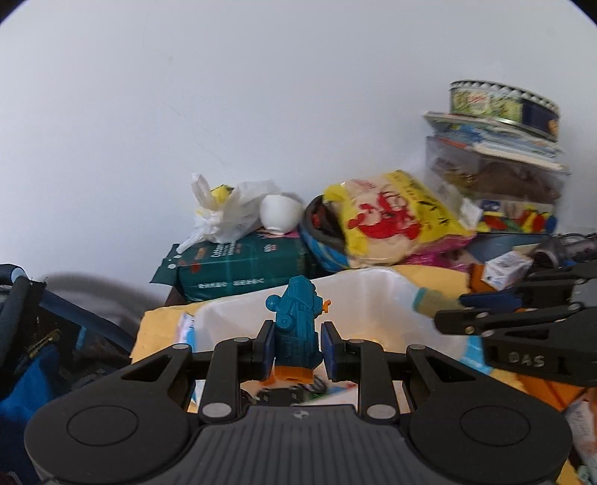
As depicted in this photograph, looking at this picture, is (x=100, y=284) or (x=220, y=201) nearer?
(x=220, y=201)

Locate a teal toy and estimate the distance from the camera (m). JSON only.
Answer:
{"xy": [297, 328], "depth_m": 0.144}

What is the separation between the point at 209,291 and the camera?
552 millimetres

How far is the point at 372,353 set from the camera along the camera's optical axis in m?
0.093

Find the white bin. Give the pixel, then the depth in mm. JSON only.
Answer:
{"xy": [377, 295], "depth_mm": 391}

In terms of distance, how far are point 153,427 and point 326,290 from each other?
329 mm

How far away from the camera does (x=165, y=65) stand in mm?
468

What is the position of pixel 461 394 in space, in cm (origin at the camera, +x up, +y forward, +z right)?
(-3.5, 6.0, 4.4)

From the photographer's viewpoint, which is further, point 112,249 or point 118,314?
point 118,314

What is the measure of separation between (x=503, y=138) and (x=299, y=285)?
18.27 inches

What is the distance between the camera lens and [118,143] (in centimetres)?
54.4

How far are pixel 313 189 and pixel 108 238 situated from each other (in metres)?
0.600

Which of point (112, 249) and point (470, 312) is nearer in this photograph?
point (470, 312)

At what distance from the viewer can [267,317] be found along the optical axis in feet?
1.174

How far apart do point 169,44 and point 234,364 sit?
2.318 ft

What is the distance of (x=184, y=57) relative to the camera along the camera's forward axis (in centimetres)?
46.5

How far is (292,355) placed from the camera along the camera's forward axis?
0.136 metres

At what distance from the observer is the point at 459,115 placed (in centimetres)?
43.3

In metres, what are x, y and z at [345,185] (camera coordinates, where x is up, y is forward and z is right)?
(0.165, 0.555, 0.097)
